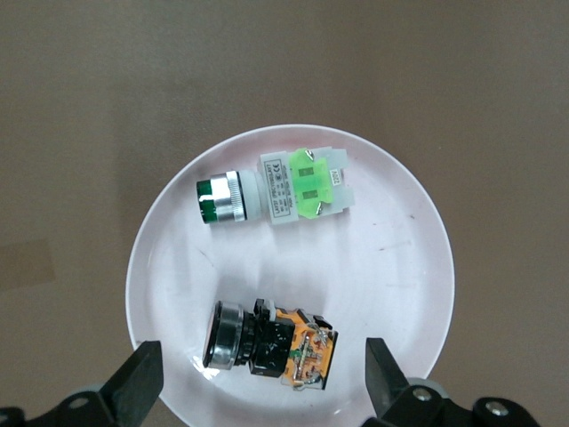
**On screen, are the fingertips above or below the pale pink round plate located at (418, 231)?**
Below

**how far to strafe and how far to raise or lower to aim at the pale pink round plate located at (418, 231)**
Right: 91 mm, up: 49 mm

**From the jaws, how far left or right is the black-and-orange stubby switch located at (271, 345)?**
Right: 2 mm

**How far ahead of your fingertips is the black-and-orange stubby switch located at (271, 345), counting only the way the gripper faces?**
About 13 mm

